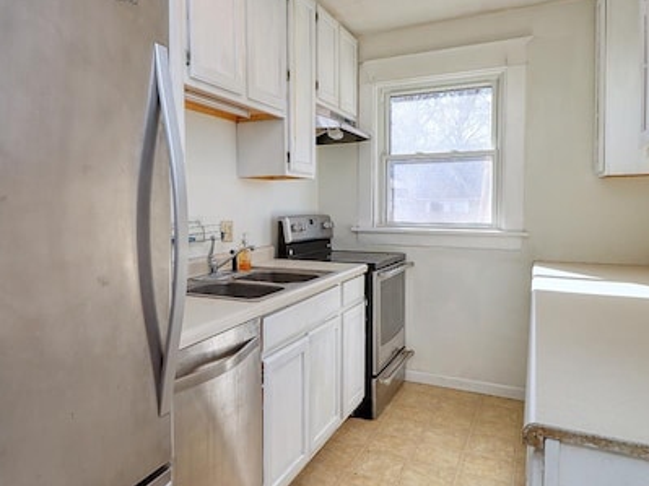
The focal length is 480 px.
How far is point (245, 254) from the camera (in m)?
2.613
